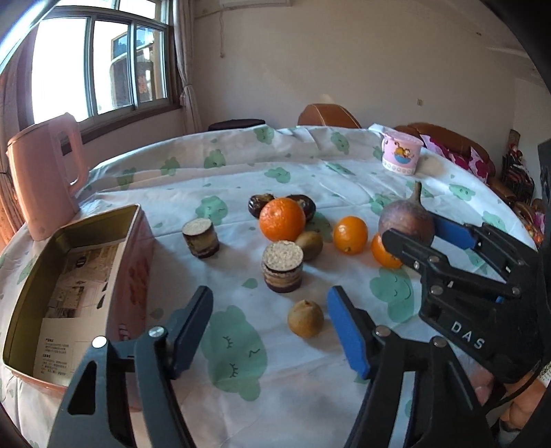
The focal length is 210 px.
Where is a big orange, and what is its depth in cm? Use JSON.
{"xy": [387, 260], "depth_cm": 17.6}
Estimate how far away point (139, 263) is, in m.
0.162
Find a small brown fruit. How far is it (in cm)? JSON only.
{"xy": [305, 318], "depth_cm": 12.8}
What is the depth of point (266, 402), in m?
0.098
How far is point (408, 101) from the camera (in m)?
1.839
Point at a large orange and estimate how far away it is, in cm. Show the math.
Pixel: (282, 220)
Edge pixels: (259, 219), (305, 219)
Apparent span = 305 - 259 = 46 px
Actual span ~ 4.5 cm
Distance = focal length * actual span / apparent span = 210 * 4.5 / 46 = 20.5 cm
